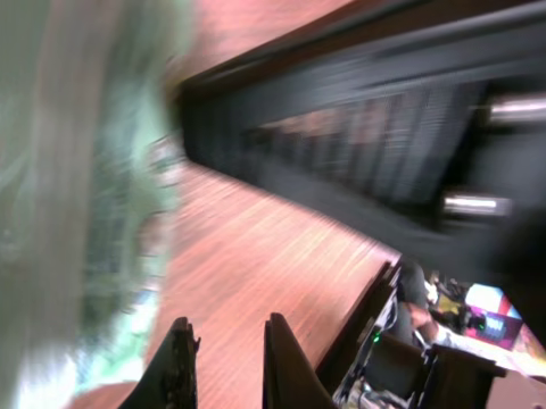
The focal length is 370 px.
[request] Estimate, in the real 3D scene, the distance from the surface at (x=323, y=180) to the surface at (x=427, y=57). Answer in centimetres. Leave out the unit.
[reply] 3.1
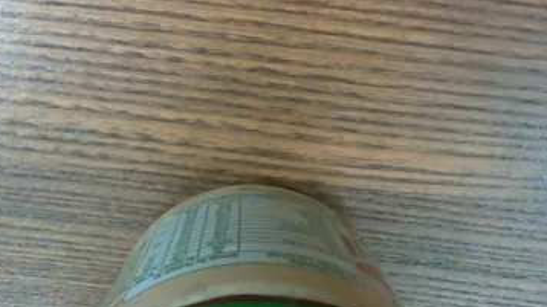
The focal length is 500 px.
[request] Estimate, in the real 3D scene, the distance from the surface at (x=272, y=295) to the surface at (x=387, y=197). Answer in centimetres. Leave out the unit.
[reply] 6.6
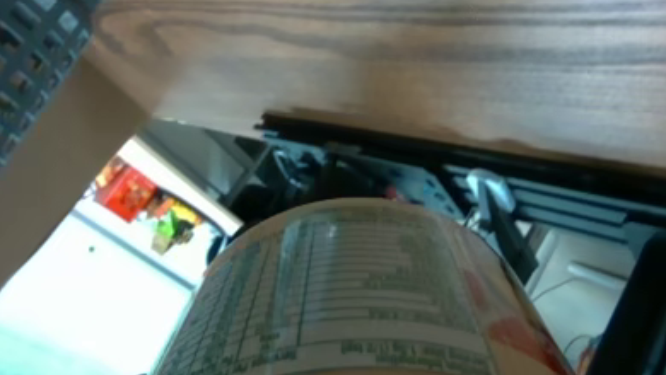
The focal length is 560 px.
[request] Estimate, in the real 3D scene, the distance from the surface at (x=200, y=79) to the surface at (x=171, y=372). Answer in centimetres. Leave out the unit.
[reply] 56.7
